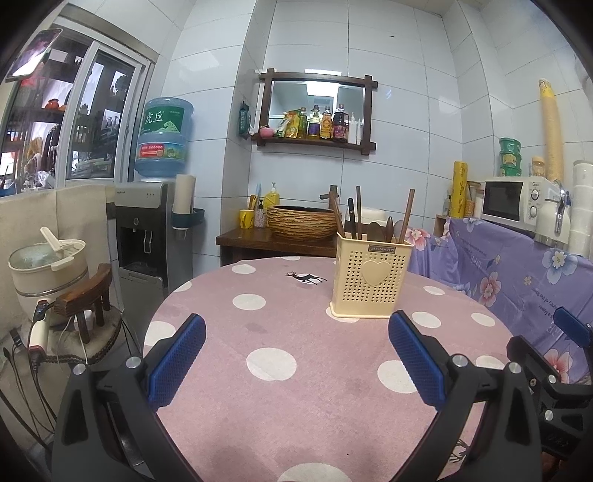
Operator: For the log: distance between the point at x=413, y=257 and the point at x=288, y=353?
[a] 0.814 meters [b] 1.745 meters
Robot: [a]
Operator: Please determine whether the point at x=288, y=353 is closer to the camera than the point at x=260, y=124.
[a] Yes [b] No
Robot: [a]
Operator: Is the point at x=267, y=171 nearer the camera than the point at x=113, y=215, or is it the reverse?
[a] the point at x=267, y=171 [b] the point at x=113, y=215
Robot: [b]
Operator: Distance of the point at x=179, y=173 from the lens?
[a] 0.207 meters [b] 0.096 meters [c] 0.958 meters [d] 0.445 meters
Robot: [c]
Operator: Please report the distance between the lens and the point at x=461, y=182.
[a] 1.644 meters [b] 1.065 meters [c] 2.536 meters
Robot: [b]
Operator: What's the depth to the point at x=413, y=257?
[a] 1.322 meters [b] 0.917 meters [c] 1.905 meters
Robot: [b]
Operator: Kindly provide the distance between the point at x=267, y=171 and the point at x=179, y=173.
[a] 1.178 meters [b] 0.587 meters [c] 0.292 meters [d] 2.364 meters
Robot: [b]
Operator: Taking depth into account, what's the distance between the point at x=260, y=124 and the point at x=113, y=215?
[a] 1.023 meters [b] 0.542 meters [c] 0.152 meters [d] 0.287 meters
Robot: [a]
